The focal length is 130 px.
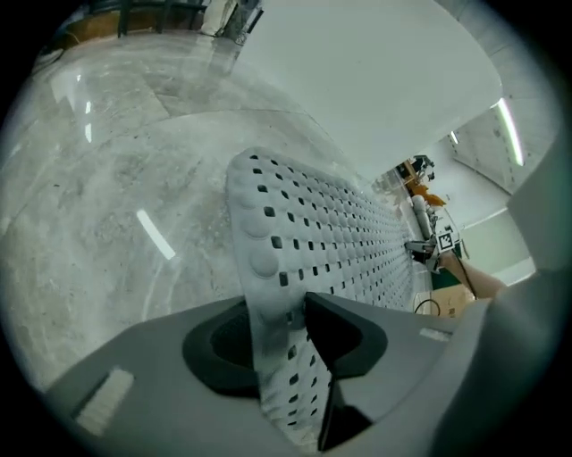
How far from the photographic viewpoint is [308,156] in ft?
0.780

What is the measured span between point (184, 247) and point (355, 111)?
0.470 m

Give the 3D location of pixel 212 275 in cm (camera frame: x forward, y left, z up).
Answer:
(8.9, 5.3, -3.5)

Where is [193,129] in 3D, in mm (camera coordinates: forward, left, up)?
(117, 105, 112)

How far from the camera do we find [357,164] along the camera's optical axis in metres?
0.370

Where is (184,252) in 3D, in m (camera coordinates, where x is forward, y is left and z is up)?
(0.083, 0.072, -0.018)

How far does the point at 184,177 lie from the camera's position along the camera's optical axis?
0.322 ft

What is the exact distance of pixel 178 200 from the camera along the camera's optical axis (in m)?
0.090

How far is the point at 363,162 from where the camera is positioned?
358mm

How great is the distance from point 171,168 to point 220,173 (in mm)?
46

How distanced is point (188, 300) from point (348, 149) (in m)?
0.480

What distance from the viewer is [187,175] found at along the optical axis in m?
0.100

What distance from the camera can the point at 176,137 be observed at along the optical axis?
4.04 inches

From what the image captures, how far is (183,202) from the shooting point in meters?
0.093

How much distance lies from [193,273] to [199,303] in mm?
22

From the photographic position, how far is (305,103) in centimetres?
32.8
